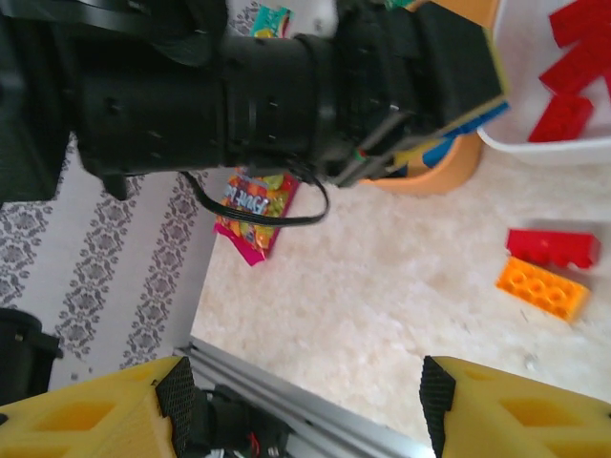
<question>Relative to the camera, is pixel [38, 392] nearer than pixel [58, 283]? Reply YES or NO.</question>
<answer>YES</answer>
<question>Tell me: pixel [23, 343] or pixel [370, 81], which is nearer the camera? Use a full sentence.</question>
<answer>Measured from the camera, the closer of pixel [23, 343] and pixel [370, 81] is pixel [370, 81].</answer>
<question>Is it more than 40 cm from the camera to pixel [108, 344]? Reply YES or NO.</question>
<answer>YES</answer>
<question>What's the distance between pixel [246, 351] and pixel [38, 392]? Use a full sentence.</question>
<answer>The straight-line distance between pixel [246, 351] and pixel [38, 392] is 34.7 cm.</answer>
